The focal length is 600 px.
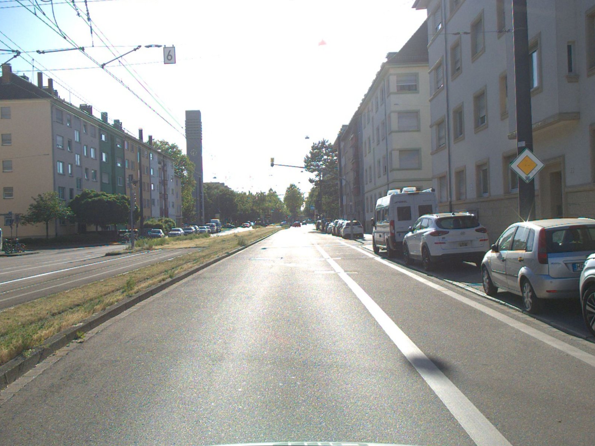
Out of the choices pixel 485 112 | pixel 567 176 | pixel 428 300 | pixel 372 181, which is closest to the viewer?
pixel 428 300

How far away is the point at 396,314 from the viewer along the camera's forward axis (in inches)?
393

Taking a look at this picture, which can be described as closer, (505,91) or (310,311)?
(310,311)

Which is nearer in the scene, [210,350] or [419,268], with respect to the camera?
[210,350]

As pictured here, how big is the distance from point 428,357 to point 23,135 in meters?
67.9

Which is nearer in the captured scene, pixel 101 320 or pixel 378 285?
pixel 101 320

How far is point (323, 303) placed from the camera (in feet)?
37.6

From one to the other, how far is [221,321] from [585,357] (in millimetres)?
5006

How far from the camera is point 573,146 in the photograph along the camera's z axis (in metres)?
18.4

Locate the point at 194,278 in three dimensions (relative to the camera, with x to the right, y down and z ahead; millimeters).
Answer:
(-2811, 1458, 16376)

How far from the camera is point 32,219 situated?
61.3 metres

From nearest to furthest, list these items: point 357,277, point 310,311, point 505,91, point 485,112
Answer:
1. point 310,311
2. point 357,277
3. point 505,91
4. point 485,112

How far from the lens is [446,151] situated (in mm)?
33415

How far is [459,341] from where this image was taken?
7.76 metres

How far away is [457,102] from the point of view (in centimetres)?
3091

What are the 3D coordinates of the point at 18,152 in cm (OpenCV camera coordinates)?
(-3084, -743, 6591)

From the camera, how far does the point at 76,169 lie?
72.9 m

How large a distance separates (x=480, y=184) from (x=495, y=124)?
3.48 meters

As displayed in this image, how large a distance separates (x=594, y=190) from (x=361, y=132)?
56.6m

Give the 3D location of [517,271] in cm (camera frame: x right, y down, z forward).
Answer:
(388, 81, 1064)

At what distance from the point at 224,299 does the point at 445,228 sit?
26.8 ft

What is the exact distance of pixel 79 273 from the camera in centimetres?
2044

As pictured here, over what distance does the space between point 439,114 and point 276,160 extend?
18.2m
